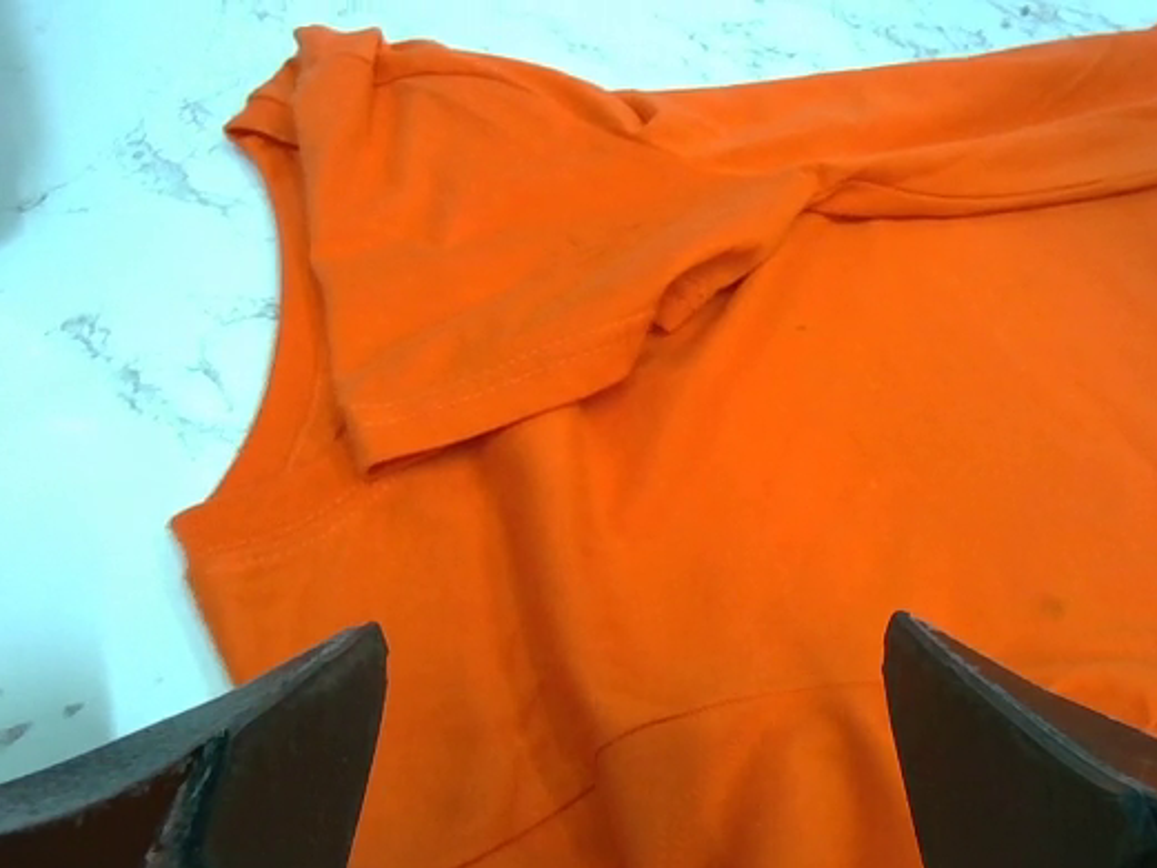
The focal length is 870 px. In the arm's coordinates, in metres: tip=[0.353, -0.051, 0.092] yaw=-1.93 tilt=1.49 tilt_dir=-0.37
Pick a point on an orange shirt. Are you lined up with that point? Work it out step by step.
Orange shirt: pixel (667, 387)
Where the gripper would land if lowered straight down: (630, 771)
Gap right in the image ≈ 0.011 m
Gap up in the image ≈ 0.127 m
Image right, in the arm's axes = (cos(yaw), sin(yaw)) = (cos(-1.93), sin(-1.93)) = (-0.352, -0.936)
Image up, in the arm's axes = (-sin(yaw), cos(yaw)) = (0.936, -0.352)
Move = gap right · image right + gap up · image up = 0.011 · (-0.352, -0.936) + 0.127 · (0.936, -0.352) = (0.115, -0.055) m
Goal = tip + move = (0.353, -0.051) + (0.115, -0.055) = (0.468, -0.106) m
Length of the move = √(0.115² + (-0.055)²) = 0.127 m
Lined up (within 0.02 m)? 0.127 ≥ 0.02, so no
